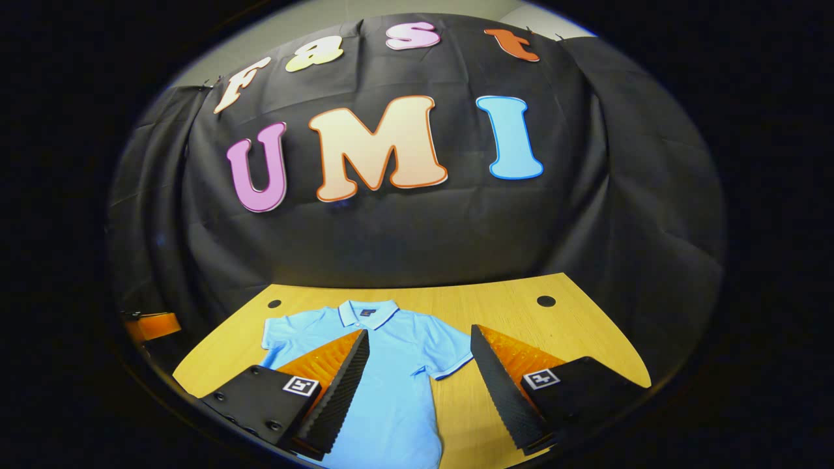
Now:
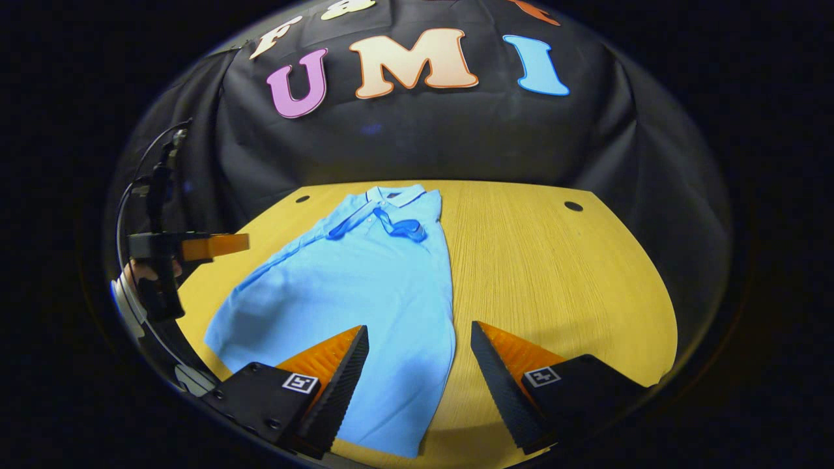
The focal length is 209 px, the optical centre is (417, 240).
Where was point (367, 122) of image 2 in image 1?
[332, 228]
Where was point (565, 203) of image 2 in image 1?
[537, 299]
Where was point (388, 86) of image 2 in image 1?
[351, 186]
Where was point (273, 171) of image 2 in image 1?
[240, 263]
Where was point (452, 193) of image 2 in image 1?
[425, 304]
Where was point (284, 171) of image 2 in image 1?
[251, 266]
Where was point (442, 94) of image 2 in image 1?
[409, 195]
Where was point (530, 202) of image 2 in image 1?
[504, 311]
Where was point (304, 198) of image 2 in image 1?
[276, 303]
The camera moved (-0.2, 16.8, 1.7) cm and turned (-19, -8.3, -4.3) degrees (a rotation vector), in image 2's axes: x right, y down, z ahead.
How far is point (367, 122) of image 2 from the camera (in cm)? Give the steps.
In image 1: (332, 228)
Lens distortion: too large to triangulate
Estimated depth ≈ 53.9 cm
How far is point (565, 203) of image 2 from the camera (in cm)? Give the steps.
In image 1: (537, 299)
Lens distortion: too large to triangulate
Estimated depth ≈ 43.4 cm
